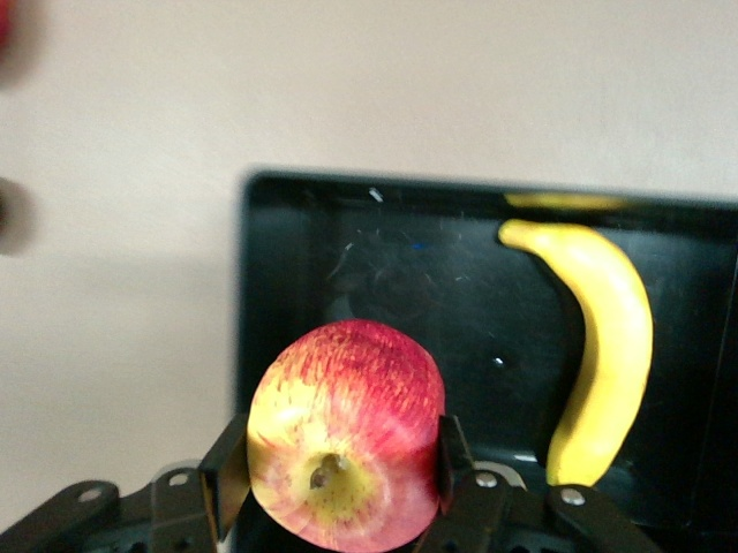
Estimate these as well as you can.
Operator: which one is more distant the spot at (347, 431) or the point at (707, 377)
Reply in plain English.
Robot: My answer is the point at (707, 377).
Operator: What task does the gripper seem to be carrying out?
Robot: It seems to be moving an apple into or out of a black tray.
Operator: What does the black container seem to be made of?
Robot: Shiny black plastic
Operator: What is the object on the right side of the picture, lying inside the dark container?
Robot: It is a yellow banana.
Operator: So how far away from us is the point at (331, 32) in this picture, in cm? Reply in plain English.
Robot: 31.2 cm or so.
